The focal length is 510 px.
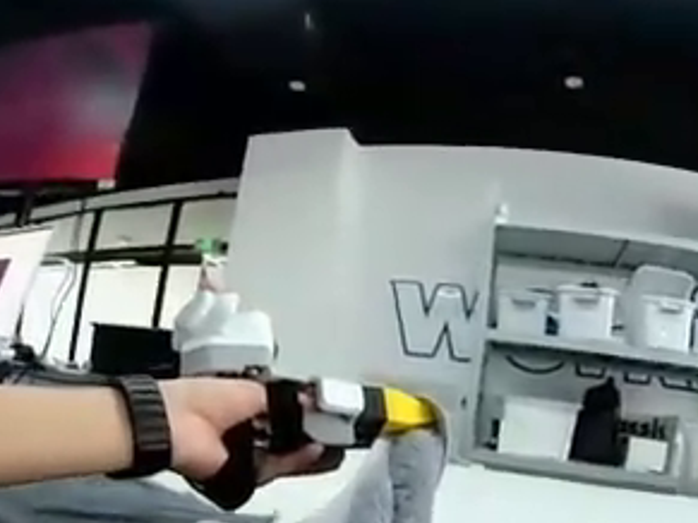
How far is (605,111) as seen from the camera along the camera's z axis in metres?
2.674

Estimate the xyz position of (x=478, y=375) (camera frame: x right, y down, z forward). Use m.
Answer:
(0.599, 0.501, 2.236)

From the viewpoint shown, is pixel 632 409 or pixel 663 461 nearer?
pixel 663 461

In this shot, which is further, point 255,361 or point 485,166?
point 485,166

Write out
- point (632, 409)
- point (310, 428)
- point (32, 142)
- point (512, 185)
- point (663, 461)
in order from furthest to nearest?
point (512, 185)
point (632, 409)
point (663, 461)
point (32, 142)
point (310, 428)

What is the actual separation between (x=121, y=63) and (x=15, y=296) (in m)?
0.464

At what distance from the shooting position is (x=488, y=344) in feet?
8.395

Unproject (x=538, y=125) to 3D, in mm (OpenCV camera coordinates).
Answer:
(1186, -903, 2994)

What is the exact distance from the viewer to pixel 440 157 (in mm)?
3319

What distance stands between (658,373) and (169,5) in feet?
11.254

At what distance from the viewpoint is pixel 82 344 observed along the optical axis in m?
4.109

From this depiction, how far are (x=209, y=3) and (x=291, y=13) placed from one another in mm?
437

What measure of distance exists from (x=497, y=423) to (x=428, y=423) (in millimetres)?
2414

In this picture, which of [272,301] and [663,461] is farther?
[272,301]

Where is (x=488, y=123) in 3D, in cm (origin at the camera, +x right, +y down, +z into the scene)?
(88.0, -90.8, 308.9)

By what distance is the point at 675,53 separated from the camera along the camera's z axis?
2093mm

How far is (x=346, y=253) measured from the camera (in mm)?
3140

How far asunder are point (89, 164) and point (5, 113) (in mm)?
266

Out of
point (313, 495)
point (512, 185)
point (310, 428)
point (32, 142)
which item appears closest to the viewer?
point (310, 428)

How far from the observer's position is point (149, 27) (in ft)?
2.795

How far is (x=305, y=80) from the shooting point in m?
2.963

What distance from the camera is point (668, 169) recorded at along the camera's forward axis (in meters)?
2.851

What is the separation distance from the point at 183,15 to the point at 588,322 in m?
2.620
